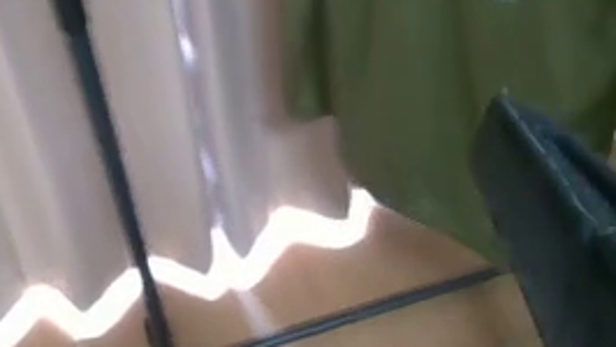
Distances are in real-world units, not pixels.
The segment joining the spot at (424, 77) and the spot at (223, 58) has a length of 295 millimeters.
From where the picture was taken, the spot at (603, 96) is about 579 millimeters away.
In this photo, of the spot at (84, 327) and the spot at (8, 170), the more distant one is the spot at (84, 327).
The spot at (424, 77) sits 698 millimeters from the camera.
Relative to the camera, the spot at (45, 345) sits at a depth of 1158 millimeters.
